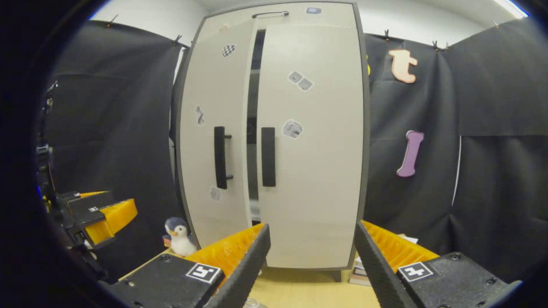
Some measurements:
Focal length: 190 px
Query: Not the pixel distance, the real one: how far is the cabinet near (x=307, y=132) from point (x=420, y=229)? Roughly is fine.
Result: Around 1.11 m
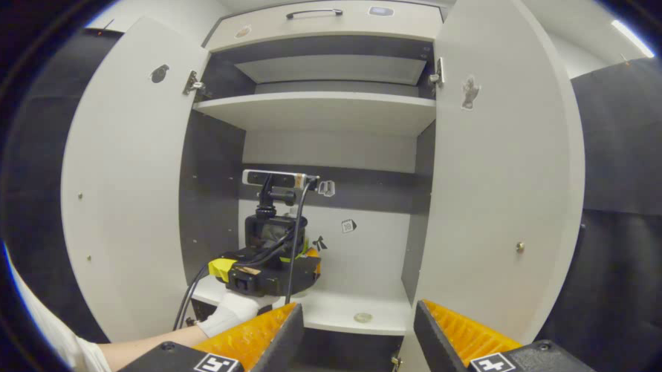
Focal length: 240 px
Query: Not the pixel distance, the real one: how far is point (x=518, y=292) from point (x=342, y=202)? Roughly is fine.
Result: Around 0.54 m
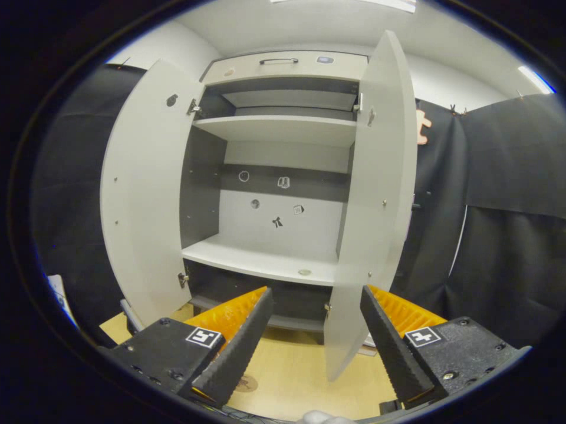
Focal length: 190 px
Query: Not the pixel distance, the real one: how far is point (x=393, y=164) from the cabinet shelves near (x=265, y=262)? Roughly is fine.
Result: Around 0.50 m
